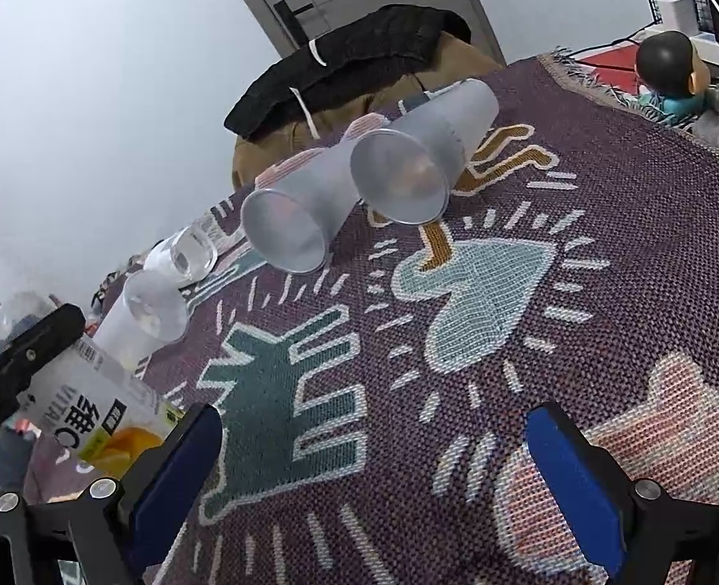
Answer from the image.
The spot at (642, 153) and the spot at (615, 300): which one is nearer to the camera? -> the spot at (615, 300)
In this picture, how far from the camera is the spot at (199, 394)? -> 30 centimetres
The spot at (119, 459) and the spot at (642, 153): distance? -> 40 centimetres
